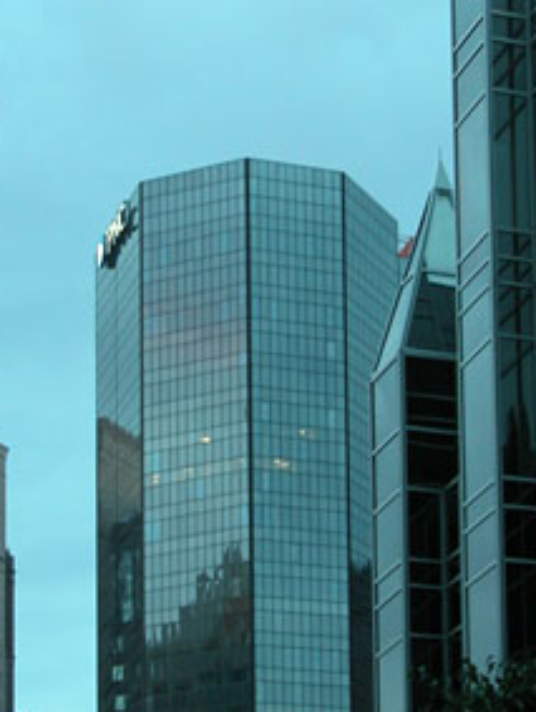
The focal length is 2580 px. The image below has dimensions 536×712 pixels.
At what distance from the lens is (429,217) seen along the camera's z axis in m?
52.7

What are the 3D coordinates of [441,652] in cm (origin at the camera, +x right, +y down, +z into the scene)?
(313, 534, 4646)

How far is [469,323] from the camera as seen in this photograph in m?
43.4

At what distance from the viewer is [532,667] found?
28.6 metres

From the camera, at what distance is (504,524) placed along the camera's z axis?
4070cm

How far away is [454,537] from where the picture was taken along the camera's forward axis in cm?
4687

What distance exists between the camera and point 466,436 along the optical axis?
43.1 m

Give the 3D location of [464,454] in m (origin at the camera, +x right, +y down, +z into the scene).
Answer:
(3.28, 1.64, 43.10)

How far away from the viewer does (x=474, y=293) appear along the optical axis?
43.2 metres

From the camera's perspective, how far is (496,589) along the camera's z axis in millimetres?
40968

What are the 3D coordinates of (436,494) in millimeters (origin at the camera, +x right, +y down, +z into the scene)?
(3105, 2548, 47488)

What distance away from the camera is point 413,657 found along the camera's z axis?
4640 cm
